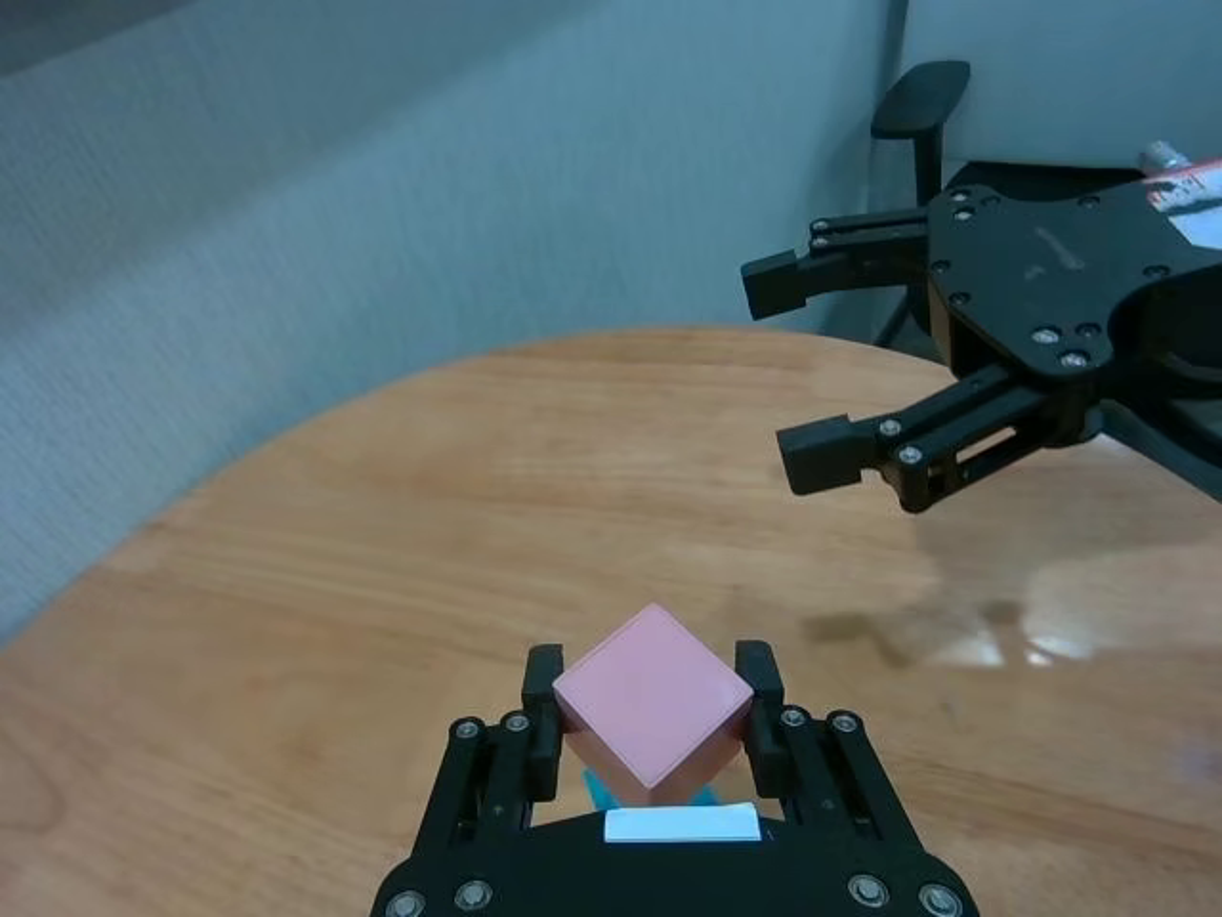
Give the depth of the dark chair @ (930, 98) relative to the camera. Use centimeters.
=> I'd say 98.1cm.
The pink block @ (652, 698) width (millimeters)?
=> Best guess: 37mm.
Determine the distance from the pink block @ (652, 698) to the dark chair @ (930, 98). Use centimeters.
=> About 107.4cm, straight-line.
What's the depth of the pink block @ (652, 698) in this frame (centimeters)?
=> I'd estimate 14.9cm.
